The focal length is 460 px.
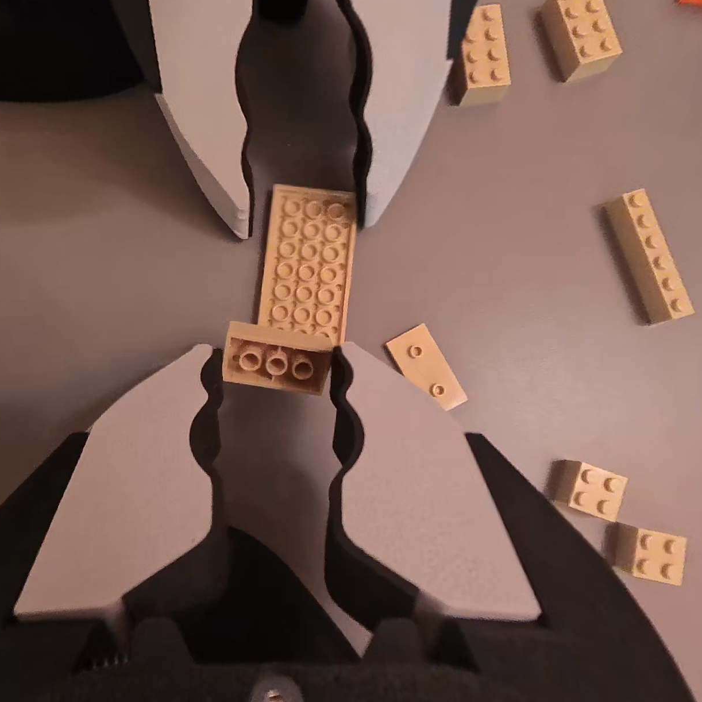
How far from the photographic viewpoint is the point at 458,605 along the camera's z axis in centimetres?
6.4

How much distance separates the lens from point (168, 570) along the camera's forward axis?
61 mm

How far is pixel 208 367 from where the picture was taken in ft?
0.37

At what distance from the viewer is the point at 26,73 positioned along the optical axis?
162 mm

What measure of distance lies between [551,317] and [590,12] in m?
0.12

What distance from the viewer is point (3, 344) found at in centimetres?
15.7

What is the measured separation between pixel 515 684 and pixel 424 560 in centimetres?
1.8

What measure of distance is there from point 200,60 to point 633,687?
154mm

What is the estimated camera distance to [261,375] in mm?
140

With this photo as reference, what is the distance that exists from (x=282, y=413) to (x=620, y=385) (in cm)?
12.5

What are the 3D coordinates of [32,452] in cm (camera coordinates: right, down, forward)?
(-11.9, 3.8, 15.3)

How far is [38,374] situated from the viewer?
0.16 m

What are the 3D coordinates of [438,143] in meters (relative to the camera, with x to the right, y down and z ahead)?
(0.031, -0.079, 0.194)

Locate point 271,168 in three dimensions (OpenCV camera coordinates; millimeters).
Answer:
(-33, -70, 182)

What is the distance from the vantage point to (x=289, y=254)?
0.574ft

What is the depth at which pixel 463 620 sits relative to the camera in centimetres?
6.3
